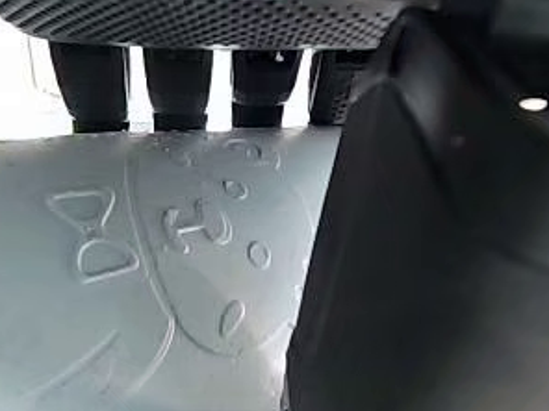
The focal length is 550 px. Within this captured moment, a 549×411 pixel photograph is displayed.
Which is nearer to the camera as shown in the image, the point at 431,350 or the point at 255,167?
the point at 431,350

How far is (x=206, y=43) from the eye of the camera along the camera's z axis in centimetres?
8.6

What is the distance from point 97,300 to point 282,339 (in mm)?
35

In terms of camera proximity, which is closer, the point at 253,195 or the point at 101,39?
the point at 101,39

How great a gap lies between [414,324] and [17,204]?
0.220 feet

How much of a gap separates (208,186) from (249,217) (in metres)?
0.01

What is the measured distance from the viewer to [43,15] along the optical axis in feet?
0.25

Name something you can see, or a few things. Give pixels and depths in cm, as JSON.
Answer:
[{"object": "cup", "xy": [67, 348], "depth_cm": 8.6}]

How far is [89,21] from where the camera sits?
77mm

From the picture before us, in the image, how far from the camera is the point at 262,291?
105mm

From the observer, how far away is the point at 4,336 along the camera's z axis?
0.08 m

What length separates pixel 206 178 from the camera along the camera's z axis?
10.9 centimetres

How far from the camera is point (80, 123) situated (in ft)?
0.43

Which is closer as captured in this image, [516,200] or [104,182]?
[516,200]

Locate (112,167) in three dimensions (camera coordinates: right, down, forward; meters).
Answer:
(-0.030, -0.007, 0.101)

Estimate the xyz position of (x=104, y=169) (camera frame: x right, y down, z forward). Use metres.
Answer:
(-0.031, -0.007, 0.100)

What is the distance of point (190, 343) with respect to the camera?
9.5cm

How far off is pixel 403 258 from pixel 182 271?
0.169 feet
